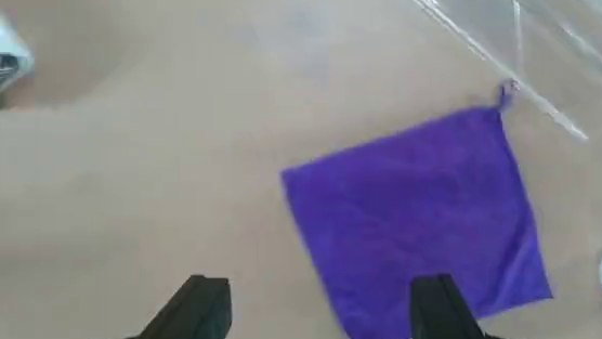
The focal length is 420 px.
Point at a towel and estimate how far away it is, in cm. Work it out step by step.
Pixel: (417, 218)
Edges: (313, 263), (526, 196)
Size in pixels = sqrt((526 - 313)^2 + (263 - 196)^2) = 223 px
Physical size: about 29.0 cm
Distance from the camera = focal length * physical size / size in pixels = 420 * 29.0 / 223 = 54.6 cm
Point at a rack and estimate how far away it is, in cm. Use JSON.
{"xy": [552, 8], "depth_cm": 48.2}
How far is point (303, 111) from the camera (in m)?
0.52
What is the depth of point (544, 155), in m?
0.52
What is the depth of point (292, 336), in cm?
59.0
